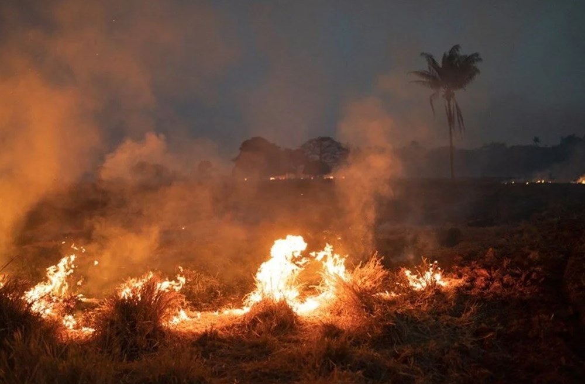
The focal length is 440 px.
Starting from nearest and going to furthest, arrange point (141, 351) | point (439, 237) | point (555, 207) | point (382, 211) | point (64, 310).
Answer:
point (141, 351) → point (64, 310) → point (439, 237) → point (555, 207) → point (382, 211)

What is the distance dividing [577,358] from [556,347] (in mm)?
231

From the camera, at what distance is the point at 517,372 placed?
4.26m

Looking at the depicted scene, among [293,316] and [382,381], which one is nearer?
[382,381]

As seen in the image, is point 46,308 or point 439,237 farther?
point 439,237

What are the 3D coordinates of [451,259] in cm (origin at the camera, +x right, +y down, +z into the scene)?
(302, 127, 832)

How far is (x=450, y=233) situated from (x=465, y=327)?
7983 millimetres

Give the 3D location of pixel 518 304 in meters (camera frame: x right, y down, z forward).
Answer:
(2.92, 1.46, 5.68)

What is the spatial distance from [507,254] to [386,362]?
13.4ft

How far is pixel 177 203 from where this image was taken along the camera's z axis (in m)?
17.2

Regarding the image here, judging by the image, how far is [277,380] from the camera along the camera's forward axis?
4363 millimetres

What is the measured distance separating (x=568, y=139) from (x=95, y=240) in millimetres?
66166

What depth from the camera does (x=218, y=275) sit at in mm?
9008

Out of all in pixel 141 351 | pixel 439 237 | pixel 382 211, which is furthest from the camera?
pixel 382 211

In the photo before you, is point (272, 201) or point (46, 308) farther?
point (272, 201)

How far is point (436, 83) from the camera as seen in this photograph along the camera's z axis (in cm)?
2839

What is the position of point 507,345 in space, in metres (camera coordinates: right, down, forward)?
(2.39, 1.70, 4.88)

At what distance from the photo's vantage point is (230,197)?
67.9 feet

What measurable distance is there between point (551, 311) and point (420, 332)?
1539 mm

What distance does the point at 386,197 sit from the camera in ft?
77.0

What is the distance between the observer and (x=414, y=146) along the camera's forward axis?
179 ft

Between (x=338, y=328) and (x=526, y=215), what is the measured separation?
1598 cm

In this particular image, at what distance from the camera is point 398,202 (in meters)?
23.5
